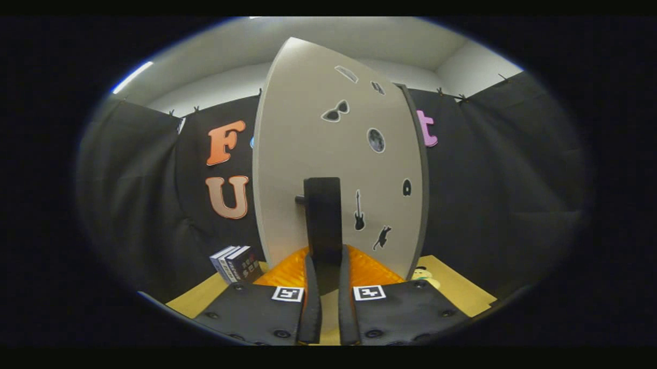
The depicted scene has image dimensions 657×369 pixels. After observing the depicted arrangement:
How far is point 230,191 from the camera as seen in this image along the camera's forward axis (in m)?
0.88

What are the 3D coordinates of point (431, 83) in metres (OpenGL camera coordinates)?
(1.422, 1.633, -1.751)

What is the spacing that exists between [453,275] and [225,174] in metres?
1.38

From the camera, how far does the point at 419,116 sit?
90.6 centimetres

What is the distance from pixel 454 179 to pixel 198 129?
1.70 m

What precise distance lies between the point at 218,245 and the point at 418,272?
1.15m

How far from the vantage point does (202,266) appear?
830mm

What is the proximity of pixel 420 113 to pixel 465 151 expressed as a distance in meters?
0.40

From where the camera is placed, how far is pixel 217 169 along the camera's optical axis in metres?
0.89

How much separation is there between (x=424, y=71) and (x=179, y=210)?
333.3 cm

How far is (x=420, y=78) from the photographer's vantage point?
176.3cm

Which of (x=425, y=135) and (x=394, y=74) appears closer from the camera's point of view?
(x=425, y=135)

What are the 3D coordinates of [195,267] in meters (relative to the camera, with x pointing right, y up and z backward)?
(-0.894, -0.626, -0.796)

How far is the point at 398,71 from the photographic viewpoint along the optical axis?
1.79 meters

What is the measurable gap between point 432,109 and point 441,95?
23.6cm

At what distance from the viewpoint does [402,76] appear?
1.78 metres

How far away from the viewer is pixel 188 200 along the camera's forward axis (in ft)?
2.92

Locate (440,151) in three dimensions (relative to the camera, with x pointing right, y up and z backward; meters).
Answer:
(0.664, 0.227, -0.885)

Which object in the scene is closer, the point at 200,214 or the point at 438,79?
the point at 200,214

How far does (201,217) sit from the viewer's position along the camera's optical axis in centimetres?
89.4

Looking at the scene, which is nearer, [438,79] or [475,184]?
[475,184]
